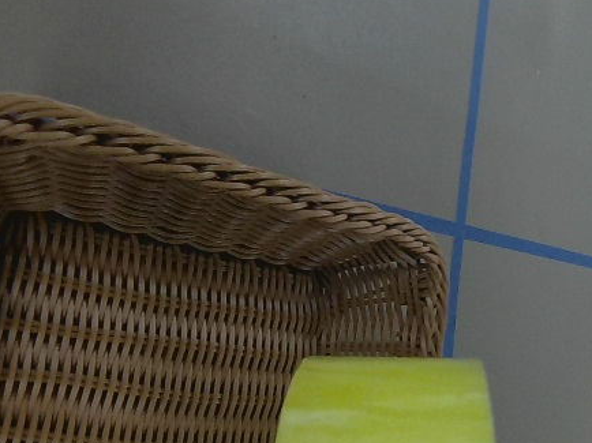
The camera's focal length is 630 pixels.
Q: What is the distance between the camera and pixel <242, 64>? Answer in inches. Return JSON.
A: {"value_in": 13.7}
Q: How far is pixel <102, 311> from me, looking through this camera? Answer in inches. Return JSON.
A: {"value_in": 11.2}
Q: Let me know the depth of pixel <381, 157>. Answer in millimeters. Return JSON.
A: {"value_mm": 400}
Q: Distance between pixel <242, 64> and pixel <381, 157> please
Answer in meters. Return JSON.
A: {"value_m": 0.107}
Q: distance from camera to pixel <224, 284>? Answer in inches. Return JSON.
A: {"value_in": 12.5}
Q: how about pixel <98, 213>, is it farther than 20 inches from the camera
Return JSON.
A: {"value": false}
